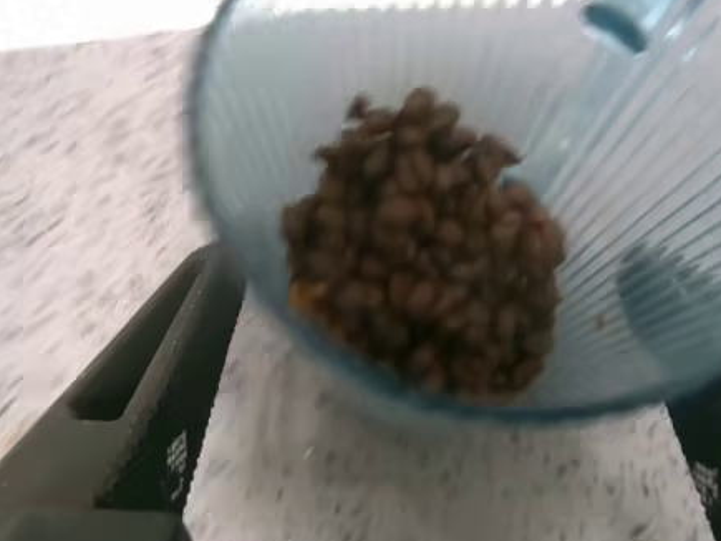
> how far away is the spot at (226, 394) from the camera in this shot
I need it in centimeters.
16.2 centimeters
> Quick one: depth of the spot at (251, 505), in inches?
5.9 inches
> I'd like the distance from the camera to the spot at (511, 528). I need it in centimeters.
14.6 centimeters
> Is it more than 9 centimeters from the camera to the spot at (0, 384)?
yes
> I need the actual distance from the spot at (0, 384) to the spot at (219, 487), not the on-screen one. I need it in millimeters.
73 millimeters
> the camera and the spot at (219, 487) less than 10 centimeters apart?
no
